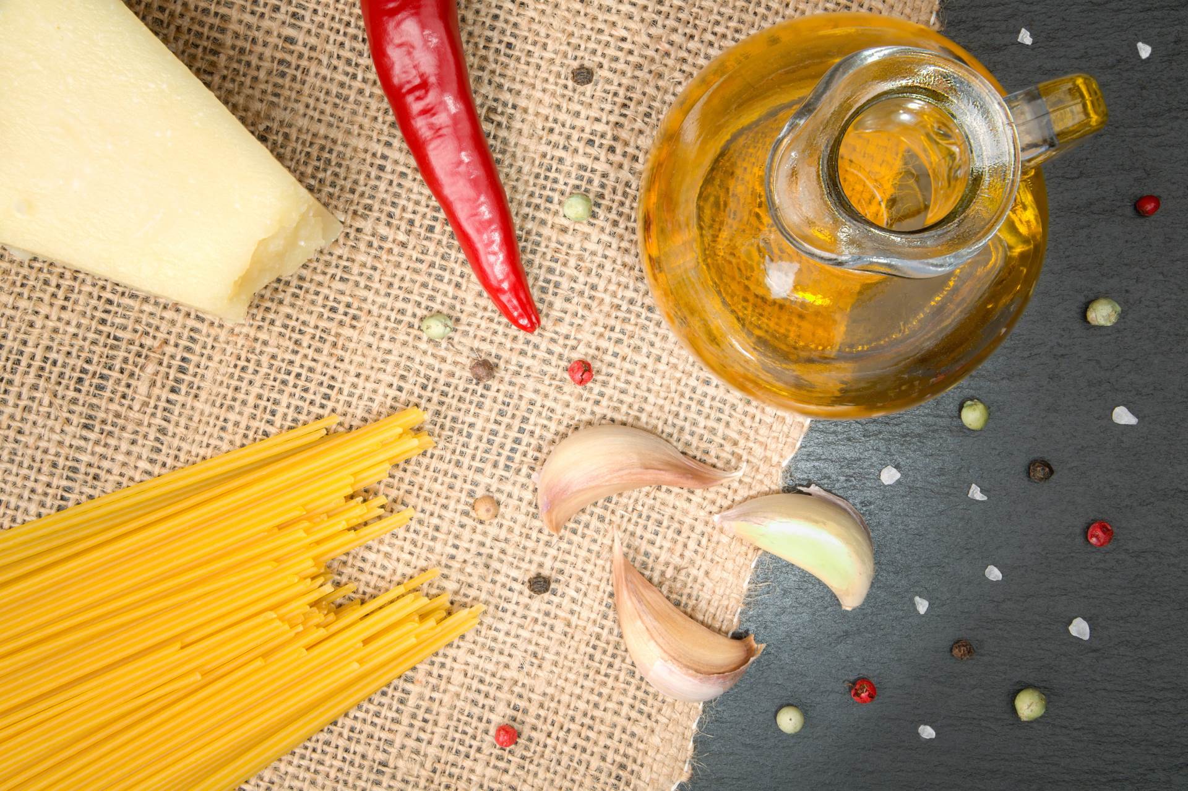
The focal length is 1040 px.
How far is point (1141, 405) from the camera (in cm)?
24.0
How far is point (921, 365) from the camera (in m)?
0.165
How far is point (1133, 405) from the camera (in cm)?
24.0
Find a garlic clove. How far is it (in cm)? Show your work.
Position in the image: (612, 470)
Edge pixels: (536, 480), (740, 470)
Apparent size = √((740 - 536)² + (480 - 470)²) = 204 px
True size ≈ 4.3 cm
Depth = focal length × true size / apparent size = 1040 × 4.3 / 204 = 21.9 cm
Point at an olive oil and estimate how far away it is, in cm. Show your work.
Position in the image: (804, 296)
Edge pixels: (694, 82), (954, 381)
Apparent size = √((954 - 694)² + (381 - 82)²) = 396 px
True size ≈ 6.1 cm
Depth = focal length × true size / apparent size = 1040 × 6.1 / 396 = 16.0 cm
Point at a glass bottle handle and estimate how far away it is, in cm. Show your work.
Position in the image: (1055, 117)
Edge pixels: (1020, 140), (1100, 88)
Apparent size = √((1100 - 1020)² + (140 - 88)²) = 95 px
True size ≈ 1.3 cm
Depth = focal length × true size / apparent size = 1040 × 1.3 / 95 = 14.2 cm
